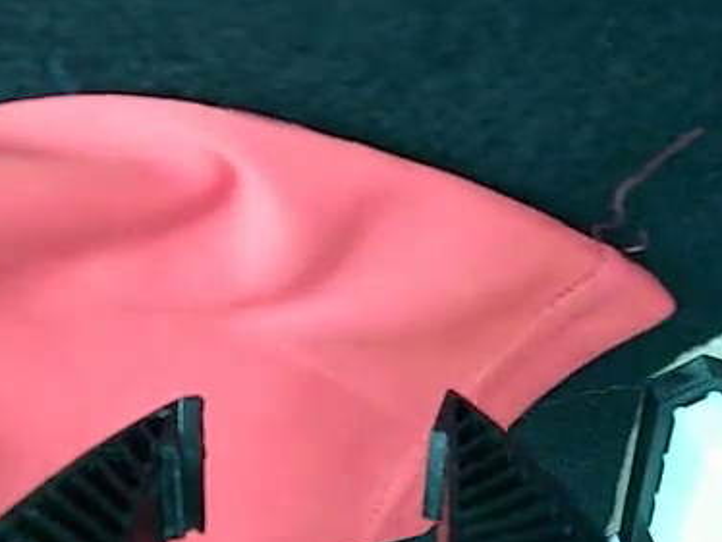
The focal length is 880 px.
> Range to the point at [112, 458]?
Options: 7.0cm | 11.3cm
11.3cm
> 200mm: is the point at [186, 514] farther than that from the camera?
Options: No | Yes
No
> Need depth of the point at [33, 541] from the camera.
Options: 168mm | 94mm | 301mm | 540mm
94mm
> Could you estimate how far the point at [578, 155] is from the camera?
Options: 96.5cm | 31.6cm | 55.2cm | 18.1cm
18.1cm
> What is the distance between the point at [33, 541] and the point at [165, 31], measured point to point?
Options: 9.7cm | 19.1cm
9.7cm
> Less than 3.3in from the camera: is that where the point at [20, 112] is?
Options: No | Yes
No
